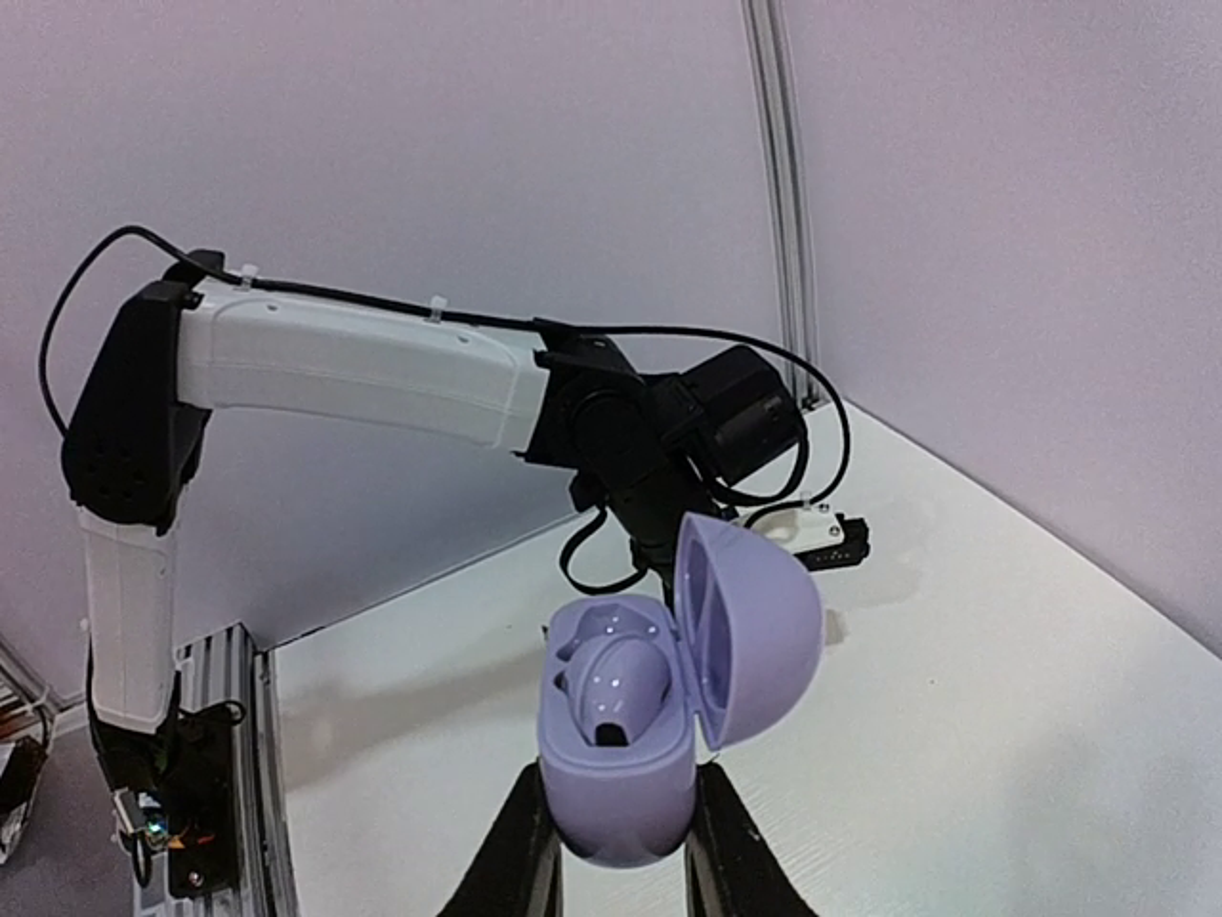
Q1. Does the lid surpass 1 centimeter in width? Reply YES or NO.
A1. YES.

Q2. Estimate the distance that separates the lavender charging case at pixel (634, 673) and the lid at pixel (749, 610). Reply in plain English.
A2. Approximately 1.8 centimeters.

